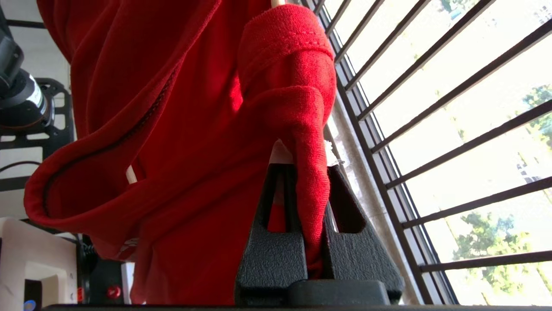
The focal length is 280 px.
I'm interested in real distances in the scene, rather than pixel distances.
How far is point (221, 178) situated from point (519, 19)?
76.4cm

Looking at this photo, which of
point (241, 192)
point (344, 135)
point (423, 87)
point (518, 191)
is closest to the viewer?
point (241, 192)

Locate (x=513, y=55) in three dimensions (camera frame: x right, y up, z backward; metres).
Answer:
(0.507, 0.213, -0.601)

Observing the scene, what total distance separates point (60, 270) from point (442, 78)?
3.017 ft

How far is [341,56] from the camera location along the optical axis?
106.2 cm

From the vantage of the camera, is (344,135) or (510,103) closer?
(510,103)

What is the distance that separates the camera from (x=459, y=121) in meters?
0.726

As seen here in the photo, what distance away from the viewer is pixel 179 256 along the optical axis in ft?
0.477

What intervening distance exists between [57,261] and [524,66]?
0.921 meters

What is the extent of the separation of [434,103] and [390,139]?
17.9cm

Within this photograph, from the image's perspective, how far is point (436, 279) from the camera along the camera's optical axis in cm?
83.1

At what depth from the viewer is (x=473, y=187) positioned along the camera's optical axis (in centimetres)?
71.2

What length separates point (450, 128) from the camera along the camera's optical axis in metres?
0.751

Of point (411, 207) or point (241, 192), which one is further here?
point (411, 207)

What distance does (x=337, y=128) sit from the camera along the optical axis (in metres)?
1.035

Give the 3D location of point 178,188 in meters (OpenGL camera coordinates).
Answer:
(-0.048, -0.016, -0.137)

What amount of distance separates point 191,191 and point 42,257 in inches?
13.68

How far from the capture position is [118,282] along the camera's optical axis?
642 mm

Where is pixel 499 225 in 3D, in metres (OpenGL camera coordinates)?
(0.531, -0.168, -0.667)

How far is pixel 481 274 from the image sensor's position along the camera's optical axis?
29.32 inches

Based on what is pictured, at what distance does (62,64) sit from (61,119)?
0.735m

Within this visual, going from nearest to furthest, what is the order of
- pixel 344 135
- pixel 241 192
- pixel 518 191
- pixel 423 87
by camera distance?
pixel 241 192, pixel 518 191, pixel 423 87, pixel 344 135

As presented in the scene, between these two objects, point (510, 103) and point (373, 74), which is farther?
point (373, 74)
